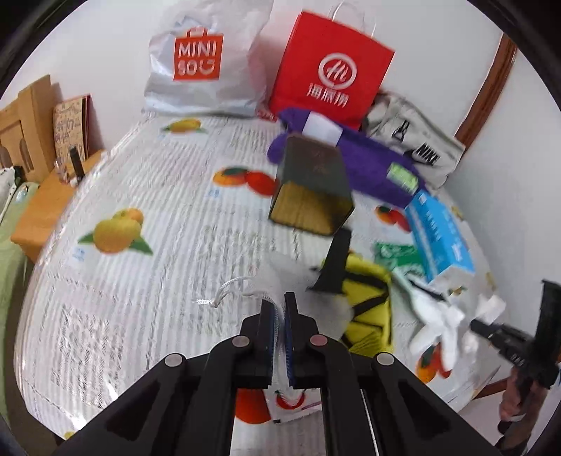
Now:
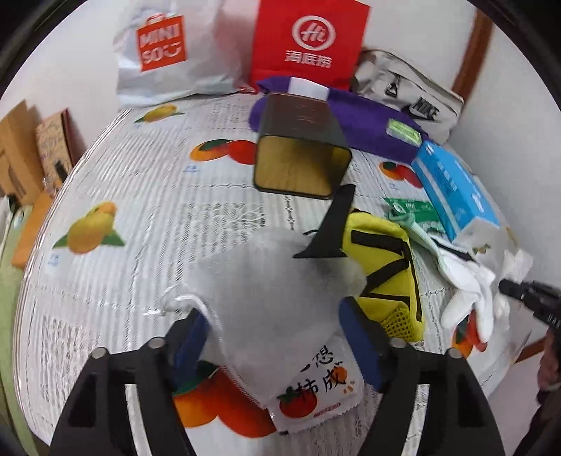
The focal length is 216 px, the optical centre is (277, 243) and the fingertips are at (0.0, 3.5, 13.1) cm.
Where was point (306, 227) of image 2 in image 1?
[308, 260]
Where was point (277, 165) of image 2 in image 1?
[290, 205]
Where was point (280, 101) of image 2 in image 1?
[298, 146]
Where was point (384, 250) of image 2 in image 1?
[366, 287]
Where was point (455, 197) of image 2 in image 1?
[437, 245]
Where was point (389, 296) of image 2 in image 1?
[366, 323]
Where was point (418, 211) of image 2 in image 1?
[401, 255]
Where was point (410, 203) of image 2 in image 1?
[396, 248]
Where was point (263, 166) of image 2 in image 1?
[278, 204]
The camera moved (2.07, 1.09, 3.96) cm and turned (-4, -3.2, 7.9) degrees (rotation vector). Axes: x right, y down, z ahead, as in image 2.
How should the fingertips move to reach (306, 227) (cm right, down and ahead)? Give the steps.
Match in image 1: (308, 260)
Lens distortion: too large to triangulate
Depth: about 18.3 cm
Right of the camera = (x - centre x) * depth / focal length = (306 - 277) * 18.3 / 216 = 2.5 cm
Down from the camera = (y - centre y) * depth / focal length = (227 - 243) * 18.3 / 216 = -1.4 cm
From the fingertips = (right, down, depth) - fingertips = (2.5, -1.4, 18.3) - (0.0, 3.5, 13.1) = (2.5, -4.9, 5.2) cm
Would the fingertips close on that exact spot? no
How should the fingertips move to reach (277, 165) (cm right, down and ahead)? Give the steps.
Match in image 1: (290, 205)
Lens distortion: too large to triangulate
Depth: about 17.5 cm
Right of the camera: about 0.0 cm
Down from the camera: about -6.6 cm
From the fingertips = (right, down, depth) - fingertips = (0.0, -6.6, 17.5) - (0.0, 3.5, 13.1) = (0.0, -10.1, 4.4) cm
Would the fingertips close on that exact spot? no
